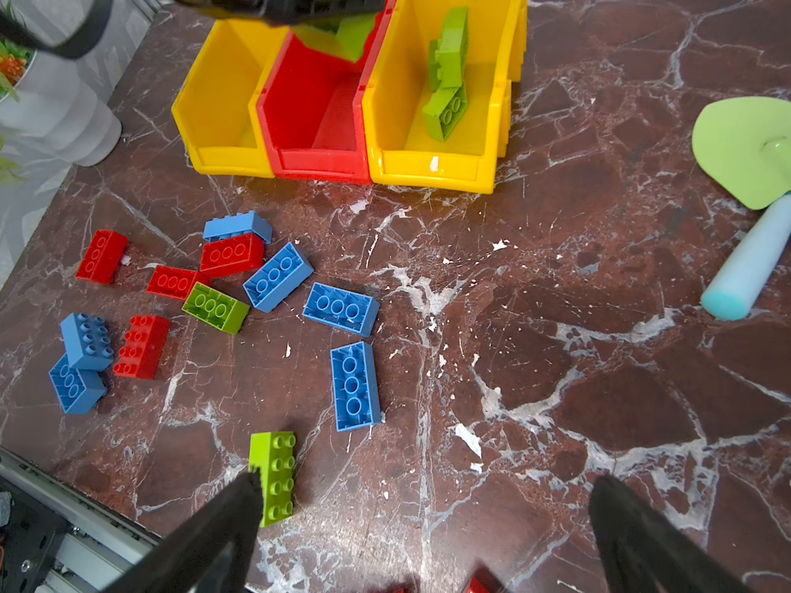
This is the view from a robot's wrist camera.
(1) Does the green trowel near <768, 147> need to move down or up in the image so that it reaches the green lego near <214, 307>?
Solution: down
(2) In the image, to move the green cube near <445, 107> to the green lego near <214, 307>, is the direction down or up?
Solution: down
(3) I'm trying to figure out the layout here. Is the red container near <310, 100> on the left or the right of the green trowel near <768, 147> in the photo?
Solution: left
